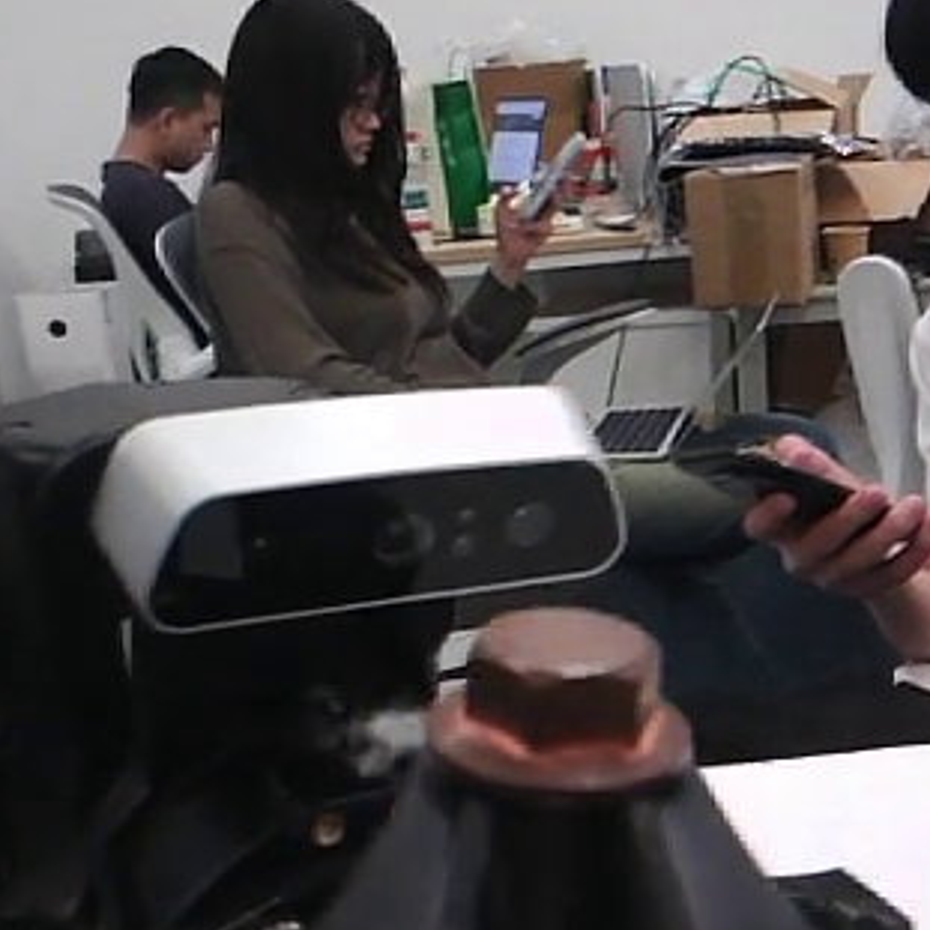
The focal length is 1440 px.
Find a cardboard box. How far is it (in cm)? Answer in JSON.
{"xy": [749, 210], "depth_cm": 199.1}
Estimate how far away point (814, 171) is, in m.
2.053
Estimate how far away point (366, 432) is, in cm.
20.7
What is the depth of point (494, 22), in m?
3.394
